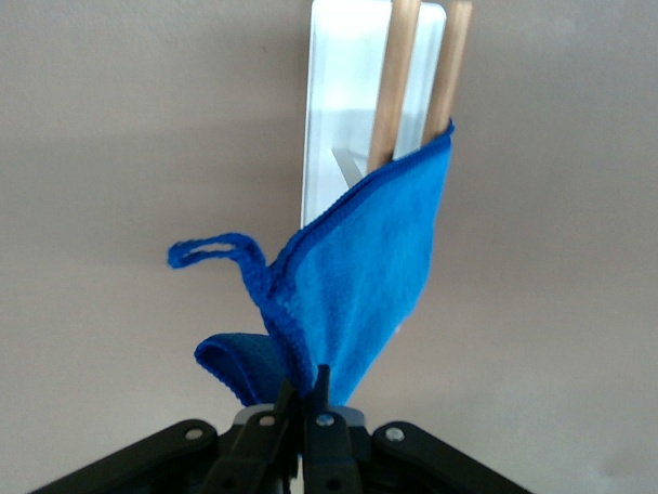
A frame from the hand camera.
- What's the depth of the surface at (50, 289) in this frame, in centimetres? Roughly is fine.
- Around 40 centimetres
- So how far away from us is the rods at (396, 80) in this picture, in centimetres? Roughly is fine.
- Around 22 centimetres
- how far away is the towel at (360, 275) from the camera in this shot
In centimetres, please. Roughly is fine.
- Around 18 centimetres
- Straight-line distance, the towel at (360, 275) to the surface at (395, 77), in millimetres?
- Around 114 millimetres
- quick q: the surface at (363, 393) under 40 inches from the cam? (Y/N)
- Y
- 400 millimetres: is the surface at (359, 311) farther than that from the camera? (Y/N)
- N
